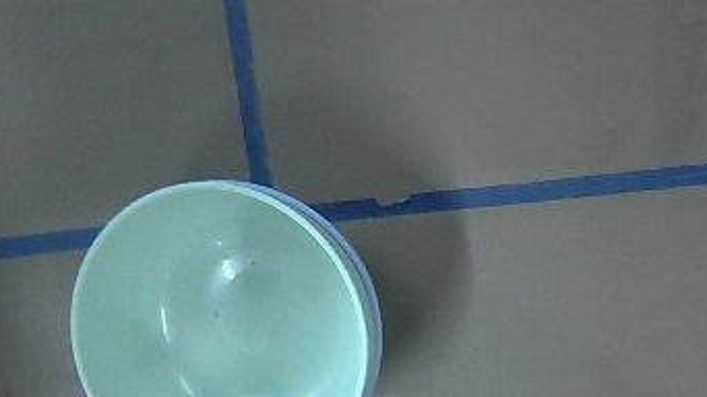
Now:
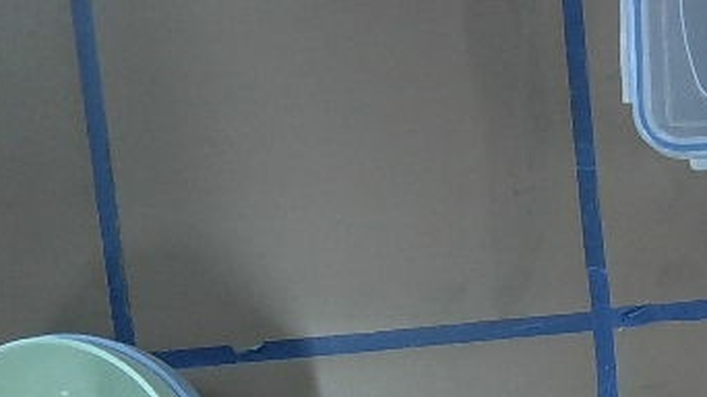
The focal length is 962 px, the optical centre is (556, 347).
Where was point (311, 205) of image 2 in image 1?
[461, 44]
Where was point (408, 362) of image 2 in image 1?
[563, 214]
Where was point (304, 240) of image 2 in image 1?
[454, 83]
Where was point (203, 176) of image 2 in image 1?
[345, 12]
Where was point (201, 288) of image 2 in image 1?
[344, 135]
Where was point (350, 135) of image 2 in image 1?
out of view
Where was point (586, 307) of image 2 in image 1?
out of view
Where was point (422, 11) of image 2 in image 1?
out of view
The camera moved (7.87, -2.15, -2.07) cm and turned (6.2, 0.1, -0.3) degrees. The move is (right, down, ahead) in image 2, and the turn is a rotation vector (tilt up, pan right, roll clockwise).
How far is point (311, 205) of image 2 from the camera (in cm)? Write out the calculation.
In image 1: (461, 44)
Lens distortion: small
Corrected for the turn = (461, 44) rotated by (-6.2, -0.1, 0.3) degrees = (463, 155)
Parallax in x = 463 - 311 = 152 px
Pixels from centre = 463 - 556 = -93 px
Depth = (focal length * move right - pixels from centre * move ahead) / parallax = (962 * 7.87 - (-93) * (-2.07)) / 152 = (7570.94 - 192.51) / 152 = 7378.43 / 152 = 48.5 cm
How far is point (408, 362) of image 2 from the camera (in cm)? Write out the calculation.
In image 1: (563, 214)
Lens distortion: small
Corrected for the turn = (563, 214) rotated by (-6.2, -0.1, 0.3) degrees = (562, 319)
Parallax in x = 562 - 408 = 154 px
Pixels from centre = 562 - 556 = 6 px
Depth = (focal length * move right - pixels from centre * move ahead) / parallax = (962 * 7.87 - 6 * (-2.07)) / 154 = (7570.94 - (-12.42)) / 154 = 7583.36 / 154 = 49.2 cm
